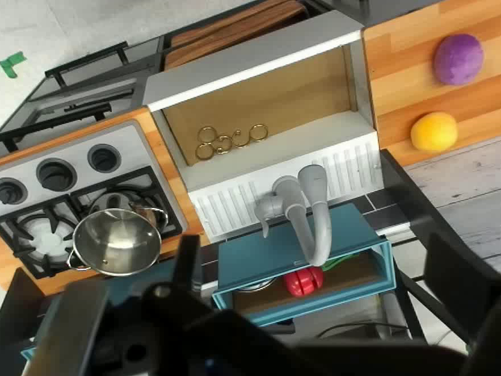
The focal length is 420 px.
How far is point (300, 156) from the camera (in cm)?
68.1
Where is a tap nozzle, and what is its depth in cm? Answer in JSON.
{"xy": [299, 222], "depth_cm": 62.3}
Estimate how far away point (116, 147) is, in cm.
62.1
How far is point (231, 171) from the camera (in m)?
0.717
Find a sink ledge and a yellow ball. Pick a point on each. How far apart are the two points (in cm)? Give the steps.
Sink ledge: pixel (353, 168), depth: about 69.4 cm
Yellow ball: pixel (434, 132), depth: about 63.7 cm
Offset across the image: about 12.0 cm
Depth offset = 69.4 - 63.7 = 5.7 cm
Straight-line distance = sqrt(offset across the image^2 + depth offset^2) = sqrt(12.0^2 + 5.7^2) = 13.3 cm
